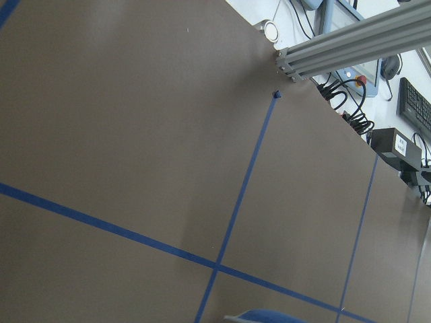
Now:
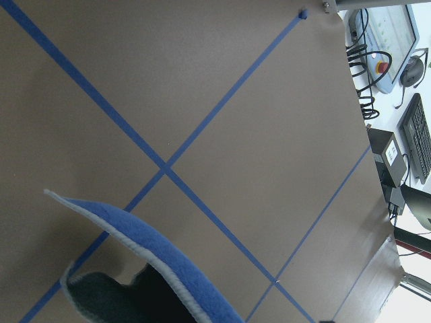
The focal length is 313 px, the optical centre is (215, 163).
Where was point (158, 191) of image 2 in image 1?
[219, 287]
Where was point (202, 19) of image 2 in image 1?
[203, 146]
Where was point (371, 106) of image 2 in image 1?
[365, 119]
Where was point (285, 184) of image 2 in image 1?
[316, 227]
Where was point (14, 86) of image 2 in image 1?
[98, 268]
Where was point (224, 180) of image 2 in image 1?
[265, 250]
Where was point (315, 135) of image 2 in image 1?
[325, 175]
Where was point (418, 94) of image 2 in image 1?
[404, 78]
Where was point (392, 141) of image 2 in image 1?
[397, 135]
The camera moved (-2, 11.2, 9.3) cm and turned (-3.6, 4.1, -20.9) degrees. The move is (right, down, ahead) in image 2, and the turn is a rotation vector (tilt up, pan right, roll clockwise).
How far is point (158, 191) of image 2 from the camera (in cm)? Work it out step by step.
Match in image 1: (219, 287)
Lens distortion: small
Corrected for the turn = (219, 287) rotated by (3.6, -4.1, 20.9) degrees = (157, 255)
Disparity in y = 255 - 191 = 64 px
Pixels from centre = 255 - 163 = 92 px
Depth = (focal length * move down - pixels from centre * move ahead) / disparity = (313 * 11.2 - 92 * 9.3) / 64 = (3505.6 - 855.6) / 64 = 2650 / 64 = 41.4 cm
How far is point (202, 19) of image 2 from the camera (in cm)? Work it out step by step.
Match in image 1: (203, 146)
Lens distortion: small
Corrected for the turn = (203, 146) rotated by (3.6, -4.1, 20.9) degrees = (191, 119)
Disparity in y = 119 - 19 = 100 px
Pixels from centre = 119 - 163 = -44 px
Depth = (focal length * move down - pixels from centre * move ahead) / disparity = (313 * 11.2 - (-44) * 9.3) / 100 = (3505.6 - (-409.2)) / 100 = 3914.8 / 100 = 39.1 cm
